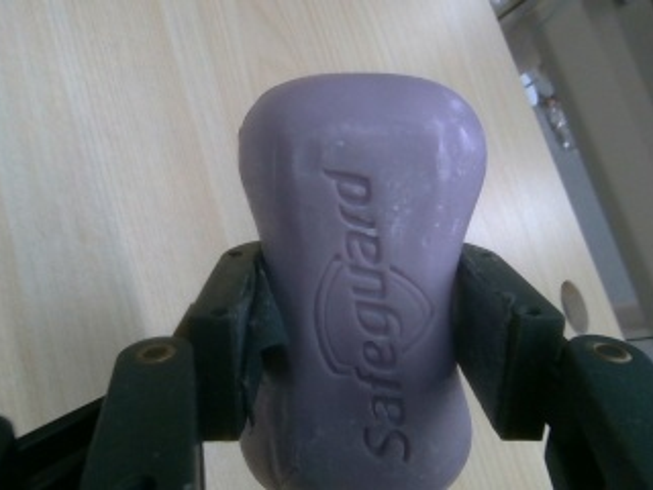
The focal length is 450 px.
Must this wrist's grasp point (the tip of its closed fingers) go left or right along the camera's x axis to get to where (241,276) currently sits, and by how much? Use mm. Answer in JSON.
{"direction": "left", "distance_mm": 21}

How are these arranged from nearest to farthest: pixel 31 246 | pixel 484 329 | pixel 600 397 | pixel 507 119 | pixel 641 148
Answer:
pixel 600 397, pixel 484 329, pixel 31 246, pixel 507 119, pixel 641 148

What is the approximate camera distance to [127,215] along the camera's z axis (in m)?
0.176

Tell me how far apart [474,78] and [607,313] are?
29.1cm

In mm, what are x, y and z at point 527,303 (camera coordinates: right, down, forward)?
(33, 10, 73)

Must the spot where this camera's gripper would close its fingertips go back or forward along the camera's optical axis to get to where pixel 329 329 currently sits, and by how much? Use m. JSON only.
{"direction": "back", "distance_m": 0.033}

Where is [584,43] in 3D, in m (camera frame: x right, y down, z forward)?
(0.492, -0.383, 0.851)

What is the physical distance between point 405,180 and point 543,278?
14.92 inches

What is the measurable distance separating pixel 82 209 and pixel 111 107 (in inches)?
1.87

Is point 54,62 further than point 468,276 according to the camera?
Yes

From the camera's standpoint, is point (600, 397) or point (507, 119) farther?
point (507, 119)

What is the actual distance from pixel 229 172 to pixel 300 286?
0.146 metres

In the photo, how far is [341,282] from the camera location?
0.078 metres

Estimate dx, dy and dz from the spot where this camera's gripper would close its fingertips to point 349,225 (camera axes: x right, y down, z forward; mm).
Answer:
(-2, -10, -36)

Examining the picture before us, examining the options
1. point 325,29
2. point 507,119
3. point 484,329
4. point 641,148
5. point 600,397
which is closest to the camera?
point 600,397

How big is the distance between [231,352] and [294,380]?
0.060 ft

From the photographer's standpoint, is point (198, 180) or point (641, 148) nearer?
point (198, 180)

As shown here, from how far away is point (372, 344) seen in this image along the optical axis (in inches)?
3.14

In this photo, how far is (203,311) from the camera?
69 mm

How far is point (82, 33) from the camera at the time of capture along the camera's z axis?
0.182 meters

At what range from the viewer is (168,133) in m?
0.197

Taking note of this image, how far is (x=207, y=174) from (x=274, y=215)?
0.138 metres

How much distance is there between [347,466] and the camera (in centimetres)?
8.2

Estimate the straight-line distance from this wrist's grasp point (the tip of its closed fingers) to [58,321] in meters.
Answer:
0.109

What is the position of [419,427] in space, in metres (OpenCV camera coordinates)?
(0.017, 0.034, 0.082)

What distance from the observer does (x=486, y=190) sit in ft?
1.235

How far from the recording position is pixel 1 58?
0.525ft
